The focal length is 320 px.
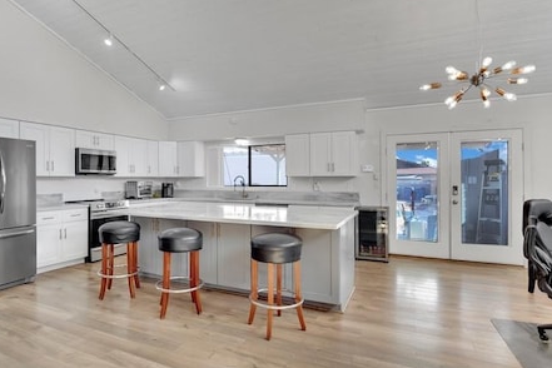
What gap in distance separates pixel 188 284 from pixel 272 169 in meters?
3.30

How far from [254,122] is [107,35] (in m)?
2.83

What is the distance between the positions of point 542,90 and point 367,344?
4632 mm

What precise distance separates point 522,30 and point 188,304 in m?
4.67

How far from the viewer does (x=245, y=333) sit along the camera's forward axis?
2.69 meters

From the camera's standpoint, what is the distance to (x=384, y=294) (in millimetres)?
3757

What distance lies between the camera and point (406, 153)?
5681mm

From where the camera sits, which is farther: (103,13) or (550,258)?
(103,13)

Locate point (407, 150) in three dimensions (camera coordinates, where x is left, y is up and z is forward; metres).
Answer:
(-2.19, 0.57, 5.67)

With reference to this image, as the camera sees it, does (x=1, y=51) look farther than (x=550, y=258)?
Yes

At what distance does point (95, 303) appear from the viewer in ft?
10.5

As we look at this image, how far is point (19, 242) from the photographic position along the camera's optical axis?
3.66 m

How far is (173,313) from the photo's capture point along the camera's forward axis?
3.02 meters

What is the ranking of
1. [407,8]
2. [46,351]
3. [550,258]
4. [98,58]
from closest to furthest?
[46,351] → [550,258] → [407,8] → [98,58]

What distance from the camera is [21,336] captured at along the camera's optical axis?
2.47 m

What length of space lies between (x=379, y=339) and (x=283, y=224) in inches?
46.8

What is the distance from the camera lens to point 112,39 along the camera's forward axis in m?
4.38

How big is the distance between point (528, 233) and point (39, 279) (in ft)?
17.5

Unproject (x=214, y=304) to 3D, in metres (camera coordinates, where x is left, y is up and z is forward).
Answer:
(0.65, -1.24, 3.26)

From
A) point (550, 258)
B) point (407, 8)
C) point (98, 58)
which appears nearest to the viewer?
point (550, 258)

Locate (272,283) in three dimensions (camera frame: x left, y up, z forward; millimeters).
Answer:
(48, -842, 2745)

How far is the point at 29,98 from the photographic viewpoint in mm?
4163

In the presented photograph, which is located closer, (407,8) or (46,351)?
(46,351)
